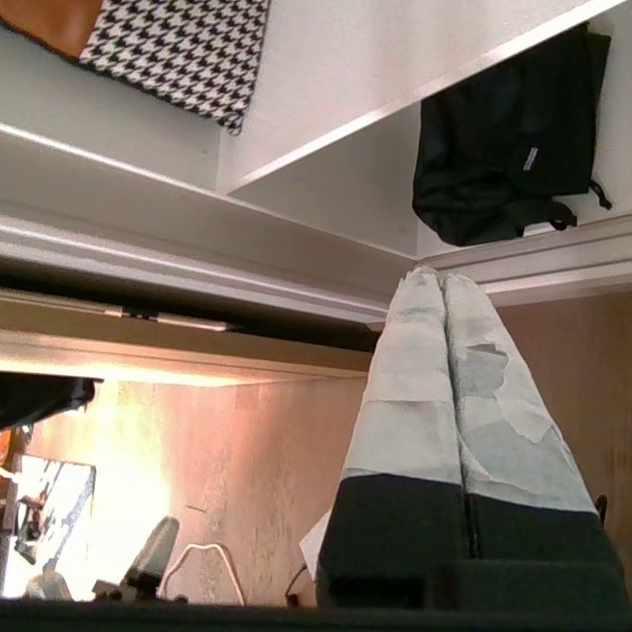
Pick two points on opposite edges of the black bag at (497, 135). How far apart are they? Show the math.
True size ~ 31.2 cm
Opposite edges: (421, 136), (595, 134)
Size in the image = sqrt((595 - 421)**2 + (136 - 134)**2) = 174 px
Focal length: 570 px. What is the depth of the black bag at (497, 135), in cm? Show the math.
Depth = focal length * true size / size in the image = 570 * 31.2 / 174 = 102.2 cm
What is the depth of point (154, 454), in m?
2.154
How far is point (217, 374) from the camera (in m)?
1.389
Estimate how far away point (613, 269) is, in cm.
88.2
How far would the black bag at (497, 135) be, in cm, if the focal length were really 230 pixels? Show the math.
Depth = focal length * true size / size in the image = 230 * 31.2 / 174 = 41.2 cm
